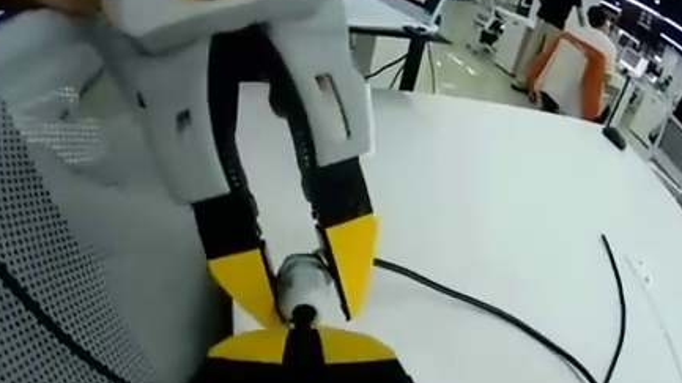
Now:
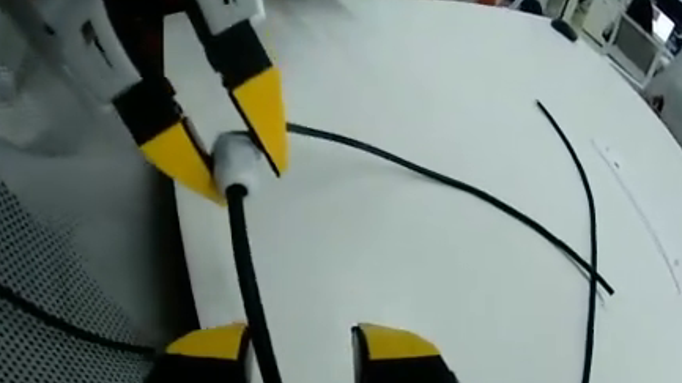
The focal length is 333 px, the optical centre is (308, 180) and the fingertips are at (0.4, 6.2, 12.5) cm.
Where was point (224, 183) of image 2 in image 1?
[288, 306]
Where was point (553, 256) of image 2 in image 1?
[570, 379]
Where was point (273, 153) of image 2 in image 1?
[349, 298]
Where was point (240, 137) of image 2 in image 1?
[311, 259]
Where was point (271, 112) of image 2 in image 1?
[359, 258]
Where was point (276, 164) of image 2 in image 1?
[349, 308]
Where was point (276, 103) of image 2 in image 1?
[367, 250]
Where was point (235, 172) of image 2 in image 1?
[300, 292]
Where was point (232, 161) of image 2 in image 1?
[298, 281]
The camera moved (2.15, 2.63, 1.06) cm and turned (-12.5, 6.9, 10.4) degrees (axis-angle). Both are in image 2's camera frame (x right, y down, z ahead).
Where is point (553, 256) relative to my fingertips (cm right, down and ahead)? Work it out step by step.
Same point in image 1: (570, 379)
Lens distortion: too large to triangulate
Depth by eye ≈ 25.1 cm
Right of the camera ≈ 23.7 cm
Down from the camera ≈ 7.2 cm
From the fingertips = (right, down, depth) − fingertips = (23.7, 7.2, 25.1) − (0.4, 6.2, 12.5) = (23.3, 1.0, 12.6) cm
Would the fingertips close on that exact spot? no
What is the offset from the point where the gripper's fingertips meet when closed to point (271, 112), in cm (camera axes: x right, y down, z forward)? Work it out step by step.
Same point in image 1: (359, 258)
Lens distortion: small
Corrected for the turn = (359, 258) rotated by (12.5, -6.9, -10.4) degrees = (324, 177)
Shift in y = 177 − 112 = 65 px
Pixels from centre = 177 − 180 = -3 px
Depth = (focal length × move down − pixels from centre × move ahead) / shift = (333 × 2.63 − (-3) × 1.06) / 65 = (875.79 − (-3.18)) / 65 = 878.97 / 65 = 13.5 cm
Right of the camera = (x − centre x) × depth / focal length = (271 − 308) × 13.5 / 333 = -1.5 cm
Down from the camera = (y − centre y) × depth / focal length = (112 − 180) × 13.5 / 333 = -2.8 cm
From the fingertips = (right, down, depth) − fingertips = (-1.5, -2.8, 13.5) − (0.4, 6.2, 12.5) = (-1.9, -9.0, 1.0) cm
Would the fingertips close on that exact spot? no
